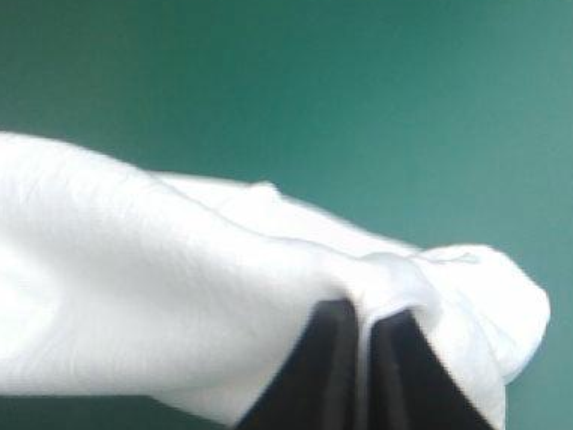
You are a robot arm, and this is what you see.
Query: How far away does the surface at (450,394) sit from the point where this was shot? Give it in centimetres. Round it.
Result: 9 cm.
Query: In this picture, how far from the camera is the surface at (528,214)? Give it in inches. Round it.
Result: 14 in.
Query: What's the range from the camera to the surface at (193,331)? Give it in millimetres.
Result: 160 mm.
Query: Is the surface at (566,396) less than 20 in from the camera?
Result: Yes.
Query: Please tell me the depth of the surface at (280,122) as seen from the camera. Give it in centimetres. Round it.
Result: 40 cm.
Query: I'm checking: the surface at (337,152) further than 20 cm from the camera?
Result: Yes.
